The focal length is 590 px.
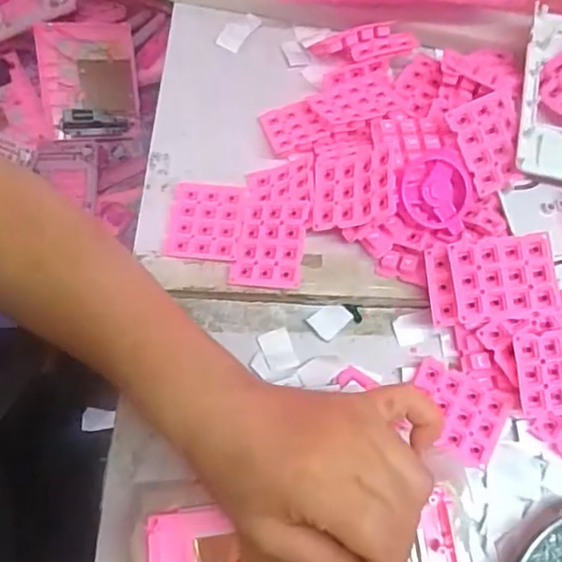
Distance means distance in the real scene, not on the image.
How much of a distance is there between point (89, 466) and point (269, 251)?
8.21 inches

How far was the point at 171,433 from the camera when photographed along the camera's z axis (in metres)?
0.283

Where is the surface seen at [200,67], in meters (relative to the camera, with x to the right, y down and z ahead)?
(-0.067, -0.177, 0.493)

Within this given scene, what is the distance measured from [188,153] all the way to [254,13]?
0.148 m

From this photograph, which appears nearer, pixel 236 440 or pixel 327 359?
pixel 236 440

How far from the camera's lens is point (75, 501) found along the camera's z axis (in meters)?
0.423

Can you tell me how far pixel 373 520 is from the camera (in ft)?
0.810

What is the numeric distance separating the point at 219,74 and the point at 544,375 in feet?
1.108

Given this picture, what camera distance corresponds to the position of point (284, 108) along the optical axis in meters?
0.456

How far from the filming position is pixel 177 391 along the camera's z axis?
11.38 inches

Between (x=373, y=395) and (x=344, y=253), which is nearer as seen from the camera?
(x=373, y=395)

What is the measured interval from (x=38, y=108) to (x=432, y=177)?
0.709m

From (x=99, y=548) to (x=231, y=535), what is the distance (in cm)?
9.0

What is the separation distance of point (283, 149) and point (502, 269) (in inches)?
6.97

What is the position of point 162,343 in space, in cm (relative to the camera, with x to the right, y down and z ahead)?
(-6.1, 3.2, 30.6)

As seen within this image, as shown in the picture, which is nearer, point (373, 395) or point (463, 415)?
point (373, 395)

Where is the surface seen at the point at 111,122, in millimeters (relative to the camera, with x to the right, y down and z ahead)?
(-245, -230, 861)

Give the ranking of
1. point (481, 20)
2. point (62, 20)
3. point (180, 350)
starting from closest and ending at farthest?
point (180, 350) → point (481, 20) → point (62, 20)

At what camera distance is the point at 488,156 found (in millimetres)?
389

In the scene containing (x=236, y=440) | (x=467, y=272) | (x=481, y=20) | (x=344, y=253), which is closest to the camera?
(x=236, y=440)

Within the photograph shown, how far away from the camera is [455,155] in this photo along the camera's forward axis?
383mm

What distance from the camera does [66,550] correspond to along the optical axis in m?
0.408

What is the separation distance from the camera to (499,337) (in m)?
0.369
